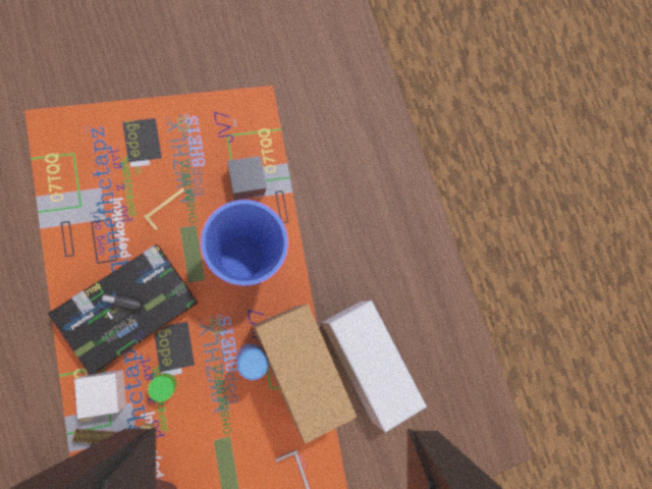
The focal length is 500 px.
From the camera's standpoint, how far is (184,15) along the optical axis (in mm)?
522

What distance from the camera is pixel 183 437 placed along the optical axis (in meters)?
0.466

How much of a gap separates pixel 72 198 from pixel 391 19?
43.01 inches

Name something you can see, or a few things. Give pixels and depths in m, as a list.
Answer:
- cup (243,242): 0.496 m
- block (374,365): 0.461 m
- plug (123,302): 0.437 m
- cylinder (252,362): 0.411 m
- box (305,372): 0.408 m
- cube (100,393): 0.429 m

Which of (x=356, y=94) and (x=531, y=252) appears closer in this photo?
(x=356, y=94)

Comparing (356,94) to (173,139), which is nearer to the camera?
(173,139)

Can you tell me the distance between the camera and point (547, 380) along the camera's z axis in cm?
126.6

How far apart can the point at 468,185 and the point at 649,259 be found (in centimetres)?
55.0

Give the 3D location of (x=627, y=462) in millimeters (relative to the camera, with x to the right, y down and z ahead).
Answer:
(763, 551, 1274)

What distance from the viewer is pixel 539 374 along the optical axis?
126.5cm

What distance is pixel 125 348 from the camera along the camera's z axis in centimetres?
44.3

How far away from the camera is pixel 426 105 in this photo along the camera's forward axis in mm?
1311

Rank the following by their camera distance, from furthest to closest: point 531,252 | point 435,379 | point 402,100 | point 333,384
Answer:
point 531,252
point 402,100
point 435,379
point 333,384

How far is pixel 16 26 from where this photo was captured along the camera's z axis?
1.609ft

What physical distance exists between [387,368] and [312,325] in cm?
9.6

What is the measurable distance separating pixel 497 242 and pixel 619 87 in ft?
1.989

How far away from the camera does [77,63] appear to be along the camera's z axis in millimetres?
496

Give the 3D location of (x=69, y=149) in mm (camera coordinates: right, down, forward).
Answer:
(-246, -91, 483)
